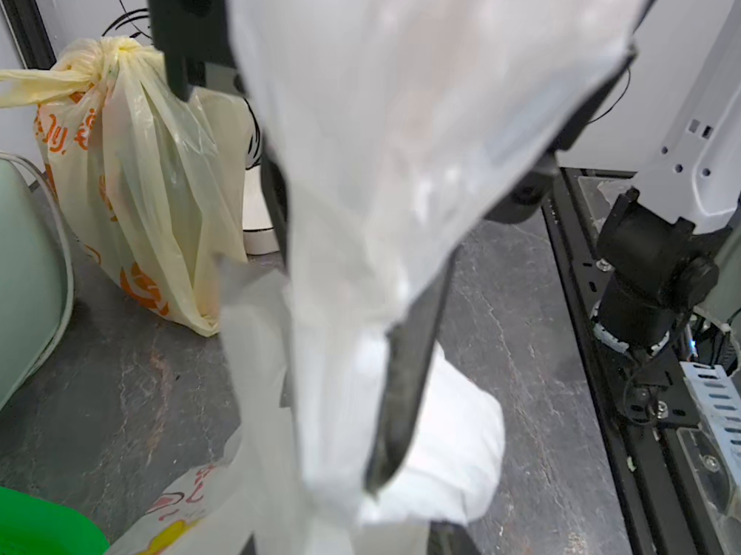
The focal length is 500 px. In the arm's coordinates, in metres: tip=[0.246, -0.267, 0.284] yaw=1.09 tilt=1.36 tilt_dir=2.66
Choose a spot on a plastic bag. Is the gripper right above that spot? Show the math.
Plastic bag: at (146, 156)
Spot straight below the gripper: below the image
Gap right in the image ≈ -0.174 m
Gap up in the image ≈ 0.325 m
Image right, in the arm's axes = (cos(yaw), sin(yaw)) = (cos(1.09), sin(1.09)) = (0.462, 0.887)
Image up, in the arm's axes = (-sin(yaw), cos(yaw)) = (-0.887, 0.462)
Move = gap right × image right + gap up × image up = -0.174 × (0.462, 0.887) + 0.325 × (-0.887, 0.462) = (-0.369, -0.004) m
New position = tip + move = (0.246, -0.267) + (-0.369, -0.004) = (-0.123, -0.271) m
Length of the move = √((-0.369)² + (-0.004)²) = 0.369 m
Lined up (within 0.02 m)? 0.369 ≥ 0.02, so no
